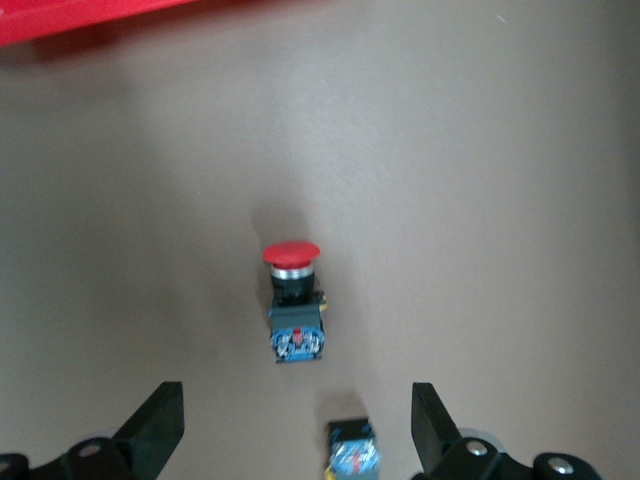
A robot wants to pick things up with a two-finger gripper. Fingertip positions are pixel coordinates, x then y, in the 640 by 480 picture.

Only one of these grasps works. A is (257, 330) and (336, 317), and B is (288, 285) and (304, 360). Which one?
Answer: A

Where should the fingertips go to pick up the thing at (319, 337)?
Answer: [[255, 301], [339, 295]]

